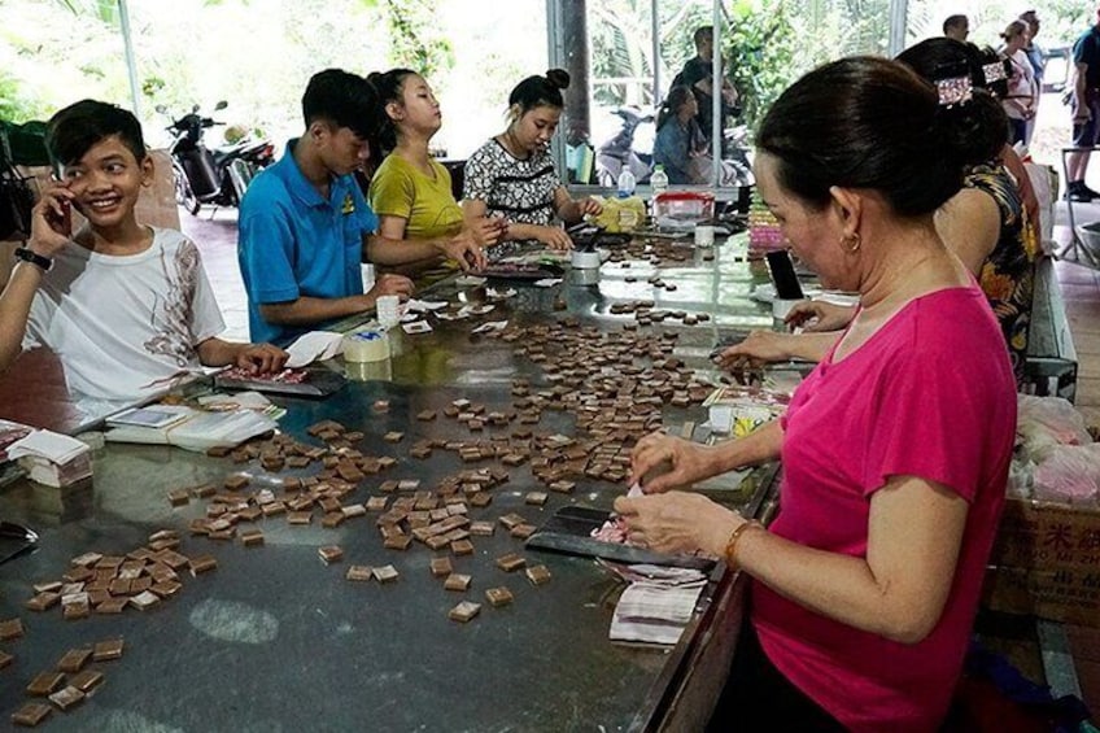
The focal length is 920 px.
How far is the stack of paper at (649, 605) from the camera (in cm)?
130.6
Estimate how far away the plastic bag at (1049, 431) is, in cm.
239.1
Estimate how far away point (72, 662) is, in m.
1.235
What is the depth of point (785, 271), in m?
3.010
